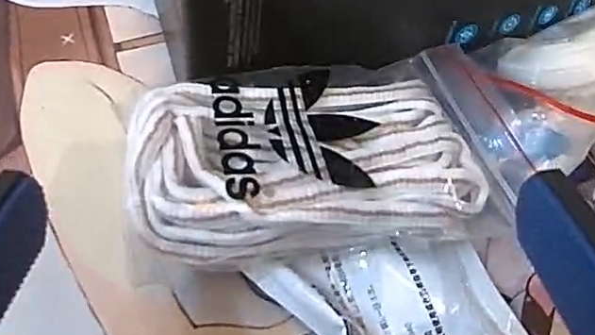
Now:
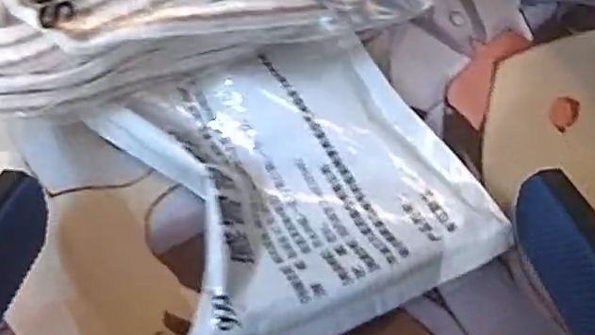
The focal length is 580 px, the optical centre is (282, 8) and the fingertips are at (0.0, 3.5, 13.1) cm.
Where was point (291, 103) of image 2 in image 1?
[410, 279]
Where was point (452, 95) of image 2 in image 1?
[532, 287]
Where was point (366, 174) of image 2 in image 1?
out of view
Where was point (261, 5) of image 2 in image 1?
[404, 208]
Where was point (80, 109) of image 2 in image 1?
[242, 263]
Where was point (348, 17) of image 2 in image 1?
[467, 224]
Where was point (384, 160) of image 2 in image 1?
[474, 333]
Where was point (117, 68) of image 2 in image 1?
[282, 238]
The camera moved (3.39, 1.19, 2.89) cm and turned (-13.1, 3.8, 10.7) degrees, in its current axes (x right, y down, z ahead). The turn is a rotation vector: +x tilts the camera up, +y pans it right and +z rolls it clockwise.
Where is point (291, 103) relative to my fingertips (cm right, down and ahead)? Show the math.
In image 1: (410, 279)
Lens distortion: too large to triangulate
Estimated depth ≈ 12.3 cm
Right of the camera = (x - centre x) · depth / focal length = (291 - 282) · 12.3 / 580 = 0.2 cm
Down from the camera = (y - centre y) · depth / focal length = (103 - 8) · 12.3 / 580 = 2.0 cm
Offset = (right, down, depth) - fingertips = (0.2, 2.0, 12.3) - (0.0, 3.5, 13.1) = (0.2, -1.5, -0.8) cm
Would closing now pinch that exact spot? maybe
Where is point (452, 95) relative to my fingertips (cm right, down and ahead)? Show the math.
In image 1: (532, 287)
Lens distortion: too large to triangulate
Estimated depth ≈ 14.0 cm
Right of the camera ≈ 4.3 cm
Down from the camera ≈ 2.2 cm
Offset = (right, down, depth) - fingertips = (4.3, 2.2, 14.0) - (0.0, 3.5, 13.1) = (4.3, -1.3, 0.9) cm
Would closing now pinch that exact spot? maybe
